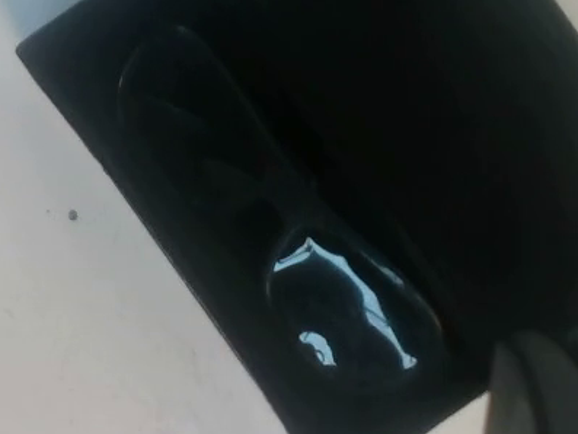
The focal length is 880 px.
(1) Based on this photo, what's the distance between the case @ x=494, y=63 and point x=108, y=104? Give it in inches. No need to be exact.
Solution: 5
(2) Quick sanity check: point x=108, y=104 more than 5 inches out from the camera?
Solution: Yes.
(3) Is the separation between the case @ x=494, y=63 and the camera under 4 inches?
Solution: No.
